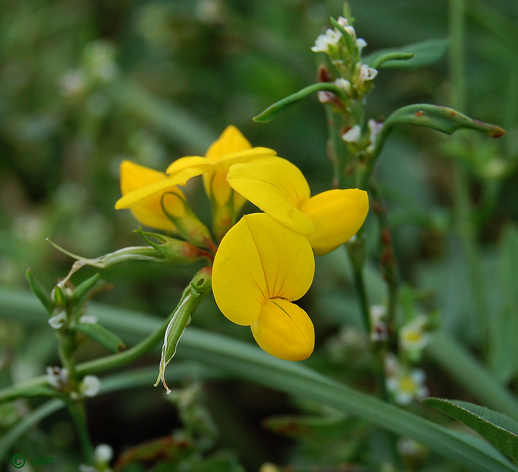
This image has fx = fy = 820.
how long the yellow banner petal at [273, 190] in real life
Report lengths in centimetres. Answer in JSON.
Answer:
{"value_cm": 1.0}
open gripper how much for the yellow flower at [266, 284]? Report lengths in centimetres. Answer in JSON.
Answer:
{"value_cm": 1.0}
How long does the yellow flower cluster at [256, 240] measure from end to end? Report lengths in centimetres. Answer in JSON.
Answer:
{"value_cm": 2.6}
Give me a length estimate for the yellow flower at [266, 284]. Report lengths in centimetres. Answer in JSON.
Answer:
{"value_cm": 1.5}
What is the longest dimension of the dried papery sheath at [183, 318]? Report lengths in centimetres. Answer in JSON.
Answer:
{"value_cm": 1.2}
